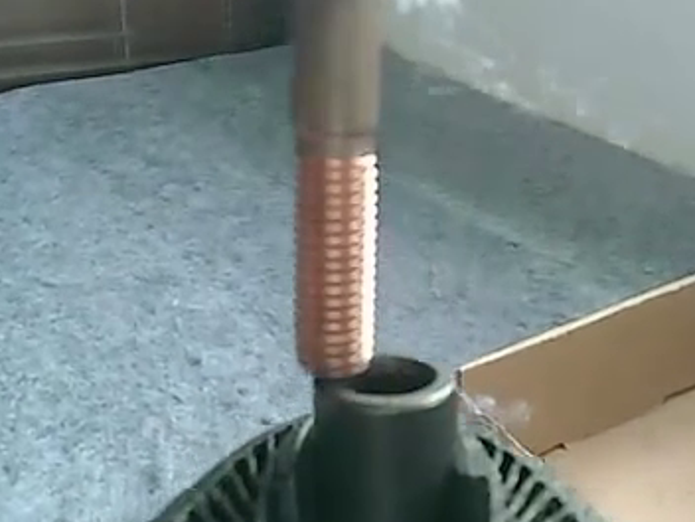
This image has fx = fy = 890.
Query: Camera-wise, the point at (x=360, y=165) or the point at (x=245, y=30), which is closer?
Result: point at (x=360, y=165)
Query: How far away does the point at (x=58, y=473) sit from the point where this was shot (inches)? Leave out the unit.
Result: 12.5
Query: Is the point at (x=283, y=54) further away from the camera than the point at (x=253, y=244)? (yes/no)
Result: yes
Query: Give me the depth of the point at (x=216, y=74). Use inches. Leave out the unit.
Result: 27.9
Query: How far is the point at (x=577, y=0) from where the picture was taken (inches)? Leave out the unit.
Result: 22.7
